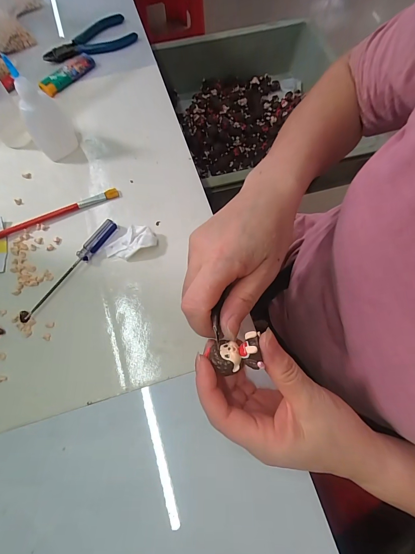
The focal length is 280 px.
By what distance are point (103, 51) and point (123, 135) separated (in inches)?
5.87

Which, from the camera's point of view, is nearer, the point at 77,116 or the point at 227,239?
the point at 227,239

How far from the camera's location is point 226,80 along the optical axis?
766 millimetres

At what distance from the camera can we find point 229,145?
65.9 cm

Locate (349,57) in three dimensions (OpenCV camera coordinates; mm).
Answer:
(140, -217, 292)

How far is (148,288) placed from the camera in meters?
0.29

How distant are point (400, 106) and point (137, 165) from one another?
0.27 metres

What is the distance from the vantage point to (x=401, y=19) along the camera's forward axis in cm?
25.0

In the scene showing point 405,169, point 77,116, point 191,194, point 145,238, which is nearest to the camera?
point 405,169

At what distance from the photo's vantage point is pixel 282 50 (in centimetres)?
76.5

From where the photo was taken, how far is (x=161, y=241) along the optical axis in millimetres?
303

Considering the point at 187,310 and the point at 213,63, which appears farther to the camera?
the point at 213,63

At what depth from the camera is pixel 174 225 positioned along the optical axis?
1.013 feet

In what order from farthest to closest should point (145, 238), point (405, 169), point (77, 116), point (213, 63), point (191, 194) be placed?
point (213, 63), point (77, 116), point (191, 194), point (145, 238), point (405, 169)

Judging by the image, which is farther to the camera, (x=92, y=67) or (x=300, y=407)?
(x=92, y=67)

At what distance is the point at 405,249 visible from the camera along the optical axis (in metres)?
0.18

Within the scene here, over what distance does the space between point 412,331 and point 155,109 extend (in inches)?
14.26

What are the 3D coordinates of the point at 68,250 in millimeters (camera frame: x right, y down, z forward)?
(-151, -29, 300)

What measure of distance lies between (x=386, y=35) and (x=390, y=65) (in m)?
0.04

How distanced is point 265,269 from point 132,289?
14.5cm

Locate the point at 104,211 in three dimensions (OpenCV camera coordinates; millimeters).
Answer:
(-116, -73, 312)

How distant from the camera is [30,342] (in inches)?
10.34

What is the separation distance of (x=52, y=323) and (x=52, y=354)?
0.097ft
